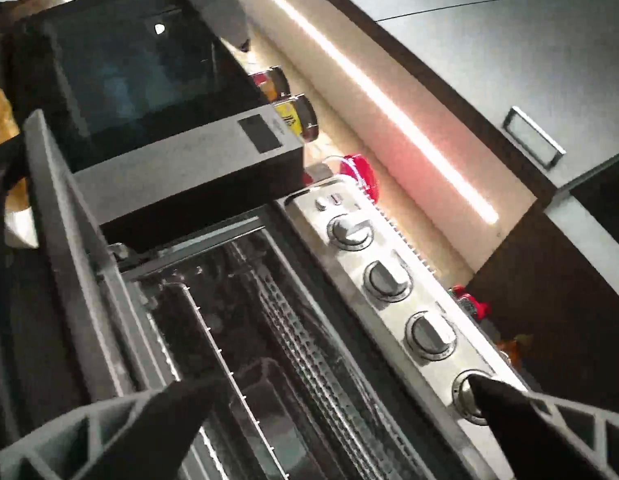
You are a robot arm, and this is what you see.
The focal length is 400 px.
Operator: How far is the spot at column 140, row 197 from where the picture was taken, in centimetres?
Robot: 42.0
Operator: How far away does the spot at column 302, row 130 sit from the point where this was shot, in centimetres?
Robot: 80.7
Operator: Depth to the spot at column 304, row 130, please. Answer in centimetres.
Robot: 81.2
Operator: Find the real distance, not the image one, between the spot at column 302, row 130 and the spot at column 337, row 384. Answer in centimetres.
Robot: 57.5
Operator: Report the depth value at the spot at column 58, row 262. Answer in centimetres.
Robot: 19.2
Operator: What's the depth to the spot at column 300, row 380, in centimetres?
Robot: 36.1
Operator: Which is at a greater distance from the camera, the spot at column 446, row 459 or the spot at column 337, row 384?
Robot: spot at column 337, row 384
